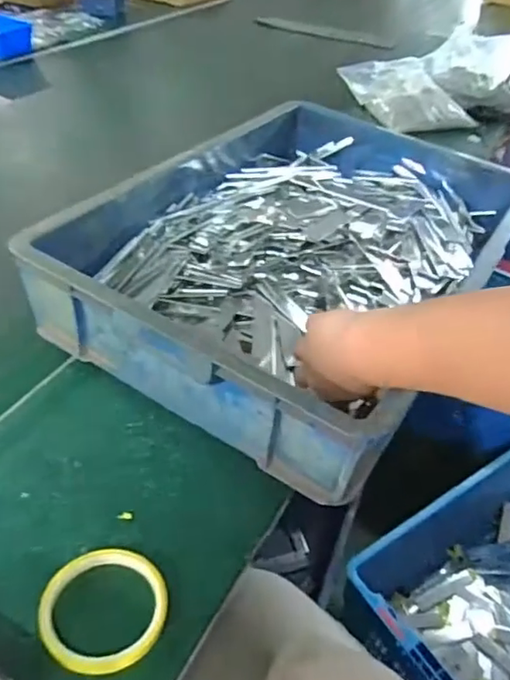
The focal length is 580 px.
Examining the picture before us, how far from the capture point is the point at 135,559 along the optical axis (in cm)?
47.7

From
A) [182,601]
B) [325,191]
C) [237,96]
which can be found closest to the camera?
[182,601]

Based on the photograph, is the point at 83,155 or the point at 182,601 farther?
the point at 83,155

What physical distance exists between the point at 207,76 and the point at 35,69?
964 millimetres

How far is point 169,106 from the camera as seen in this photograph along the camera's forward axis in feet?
6.779

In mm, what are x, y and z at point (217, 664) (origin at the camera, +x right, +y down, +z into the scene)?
(-38, 330, 597)

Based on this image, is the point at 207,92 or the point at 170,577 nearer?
the point at 170,577

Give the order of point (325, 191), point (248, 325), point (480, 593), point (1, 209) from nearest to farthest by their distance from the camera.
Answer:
point (248, 325) → point (325, 191) → point (480, 593) → point (1, 209)

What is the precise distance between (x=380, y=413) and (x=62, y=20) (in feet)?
5.718

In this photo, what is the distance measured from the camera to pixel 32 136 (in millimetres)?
1331

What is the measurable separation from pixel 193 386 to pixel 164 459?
7.5 centimetres

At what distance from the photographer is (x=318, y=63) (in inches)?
77.71

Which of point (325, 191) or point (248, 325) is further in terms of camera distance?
point (325, 191)

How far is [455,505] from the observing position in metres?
1.312

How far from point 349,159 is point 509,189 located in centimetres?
25.0

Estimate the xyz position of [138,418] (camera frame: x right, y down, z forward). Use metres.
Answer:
(-0.120, 0.081, 0.599)

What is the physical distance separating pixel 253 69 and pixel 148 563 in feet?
6.645

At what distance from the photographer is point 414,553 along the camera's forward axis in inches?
50.81

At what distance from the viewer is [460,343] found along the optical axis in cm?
42.7

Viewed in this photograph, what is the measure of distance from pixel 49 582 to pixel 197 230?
44.4cm

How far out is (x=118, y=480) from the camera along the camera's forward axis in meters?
0.544

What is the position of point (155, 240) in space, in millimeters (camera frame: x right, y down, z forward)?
(-124, -125, 721)

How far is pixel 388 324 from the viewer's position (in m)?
0.474
